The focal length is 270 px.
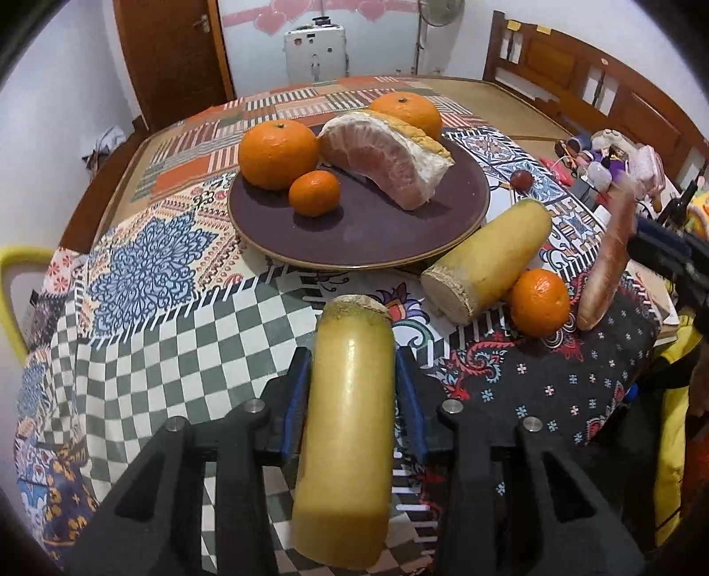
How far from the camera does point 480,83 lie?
1.107 meters

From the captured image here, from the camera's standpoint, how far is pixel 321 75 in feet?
4.183

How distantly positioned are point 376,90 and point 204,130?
675 mm

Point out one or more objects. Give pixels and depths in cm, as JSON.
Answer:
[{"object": "pomelo wedge", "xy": [385, 159], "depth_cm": 16.7}, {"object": "dark purple plate", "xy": [376, 230], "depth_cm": 17.0}, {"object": "small mandarin", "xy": [315, 192], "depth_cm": 15.9}]

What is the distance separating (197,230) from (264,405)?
0.587 ft

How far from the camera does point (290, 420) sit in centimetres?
7.4

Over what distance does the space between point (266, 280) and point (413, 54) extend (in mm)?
2312

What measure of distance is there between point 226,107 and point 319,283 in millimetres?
1160

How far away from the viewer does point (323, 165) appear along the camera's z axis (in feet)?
0.715

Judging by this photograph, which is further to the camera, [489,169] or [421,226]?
[489,169]

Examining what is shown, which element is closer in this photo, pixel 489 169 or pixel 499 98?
pixel 489 169

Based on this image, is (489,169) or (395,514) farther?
(489,169)

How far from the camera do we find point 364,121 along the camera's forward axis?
0.536ft

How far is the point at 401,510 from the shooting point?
88 mm

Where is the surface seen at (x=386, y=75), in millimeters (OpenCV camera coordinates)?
(154, -1029, 1041)

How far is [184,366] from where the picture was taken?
131 mm

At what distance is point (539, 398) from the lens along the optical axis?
11.1cm

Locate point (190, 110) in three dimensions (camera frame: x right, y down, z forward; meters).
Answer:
(-1.510, -1.606, 1.761)
